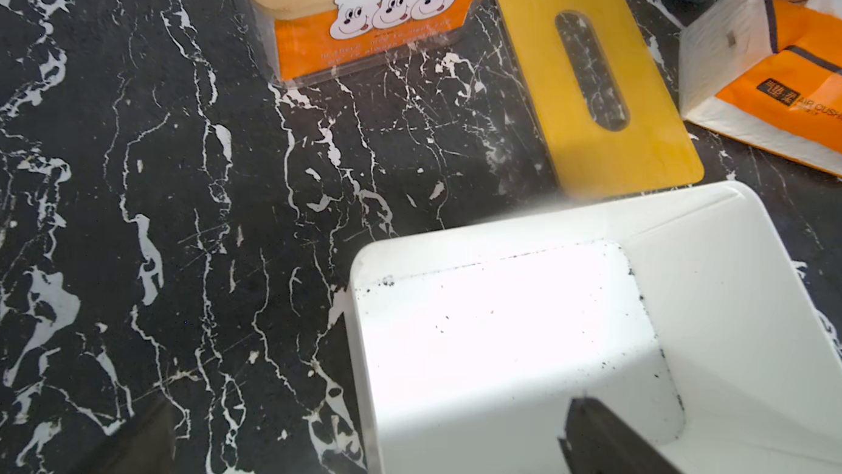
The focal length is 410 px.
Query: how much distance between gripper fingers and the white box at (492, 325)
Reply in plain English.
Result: That's about 17.5 cm.
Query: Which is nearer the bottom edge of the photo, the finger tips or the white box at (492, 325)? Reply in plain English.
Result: The finger tips are nearer the bottom of the photo than the white box at (492, 325).
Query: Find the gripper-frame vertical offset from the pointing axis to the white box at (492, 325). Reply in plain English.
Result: Move the gripper 9.6 cm down.
